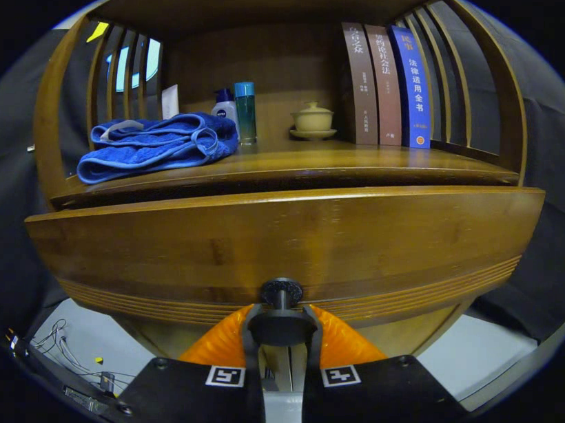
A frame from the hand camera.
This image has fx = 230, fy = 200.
The folded blue towel at x=156, y=144 nearer to the lens than pixel x=325, y=62?
yes
Let me know the depth of the white bottle at x=225, y=108. Answer in m.
0.383 m
Tell me how far into the scene the saucer at x=312, y=134 sits, measured from the camera. Answer in m.
0.368 m
depth of pixel x=385, y=147
Answer in m.
0.276 m
Can you tell how far pixel x=295, y=266 is from the camera, in m?
0.125 m
What's the camera-distance offset of pixel x=192, y=95 beyond pixel x=191, y=155, in m?
0.219 m
closer one? pixel x=317, y=296 / pixel x=193, y=161
pixel x=317, y=296
Estimate how far the saucer at x=312, y=134 lies from the white bottle at x=225, y=108 in the physical scene. Answer in m.
0.178 m
